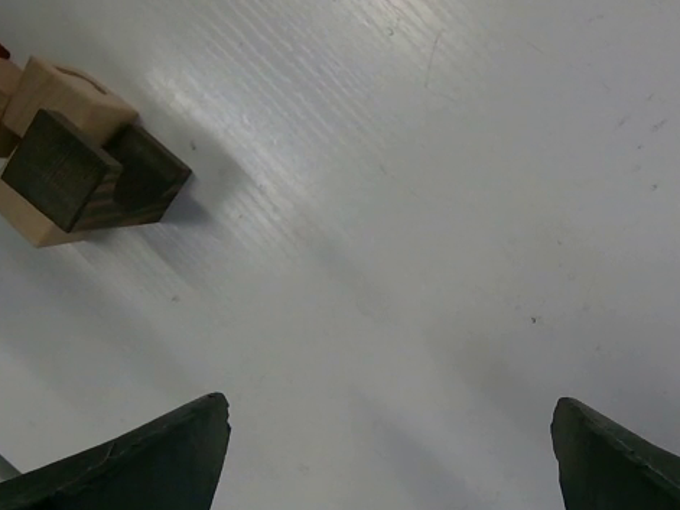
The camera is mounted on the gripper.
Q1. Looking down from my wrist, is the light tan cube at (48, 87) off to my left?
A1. yes

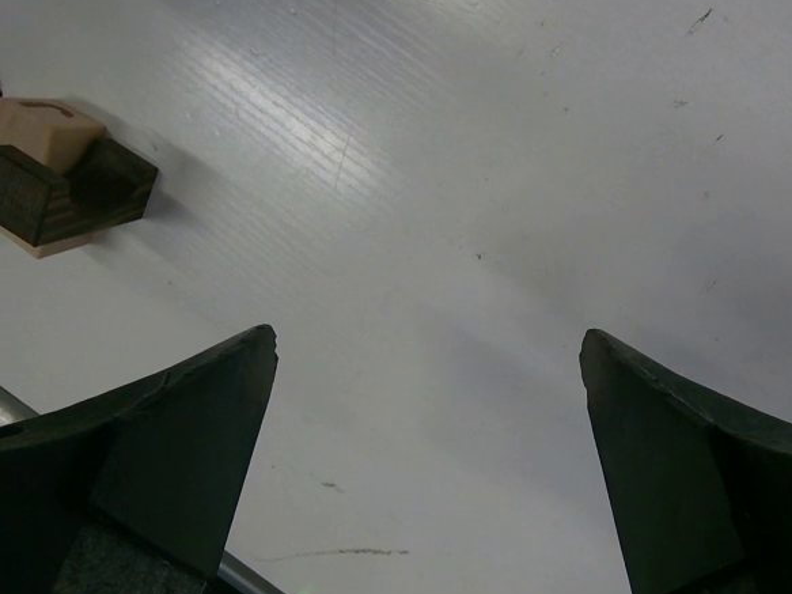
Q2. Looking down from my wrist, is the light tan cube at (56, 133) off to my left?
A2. yes

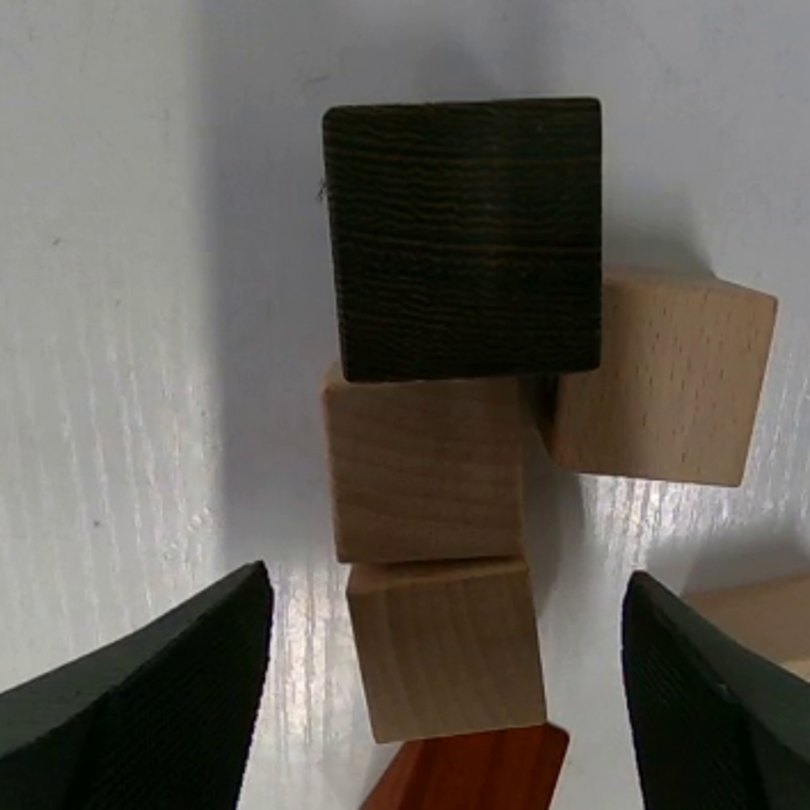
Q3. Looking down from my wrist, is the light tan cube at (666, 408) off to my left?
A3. no

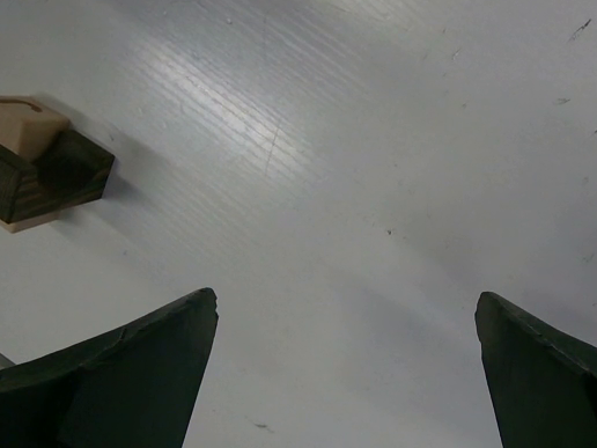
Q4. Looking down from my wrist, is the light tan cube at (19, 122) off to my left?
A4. yes

